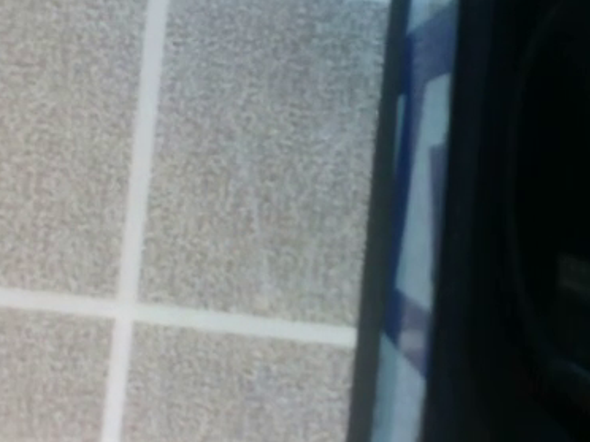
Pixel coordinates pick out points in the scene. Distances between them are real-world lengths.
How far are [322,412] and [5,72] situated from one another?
66 mm

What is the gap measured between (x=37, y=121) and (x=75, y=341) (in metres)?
0.032

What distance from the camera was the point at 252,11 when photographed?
14.0cm

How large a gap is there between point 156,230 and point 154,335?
1.5 cm

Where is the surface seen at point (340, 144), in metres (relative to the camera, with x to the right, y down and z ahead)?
(0.007, -0.011, 0.140)

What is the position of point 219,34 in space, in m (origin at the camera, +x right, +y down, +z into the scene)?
(-0.011, -0.026, 0.139)

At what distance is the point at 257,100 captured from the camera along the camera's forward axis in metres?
0.140

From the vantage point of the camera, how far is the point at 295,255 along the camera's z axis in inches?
5.54

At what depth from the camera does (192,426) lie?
0.462ft

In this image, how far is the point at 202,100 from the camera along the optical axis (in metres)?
0.140

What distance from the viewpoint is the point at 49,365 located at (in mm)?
140

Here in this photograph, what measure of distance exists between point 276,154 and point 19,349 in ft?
0.152

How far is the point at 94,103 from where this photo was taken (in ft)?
0.456

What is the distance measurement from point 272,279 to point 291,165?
0.017m

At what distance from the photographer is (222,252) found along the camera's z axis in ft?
0.460

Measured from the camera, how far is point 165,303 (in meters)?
0.140

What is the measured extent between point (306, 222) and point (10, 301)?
0.044 metres

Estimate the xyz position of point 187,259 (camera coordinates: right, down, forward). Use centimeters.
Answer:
(-1.6, 0.6, 14.0)
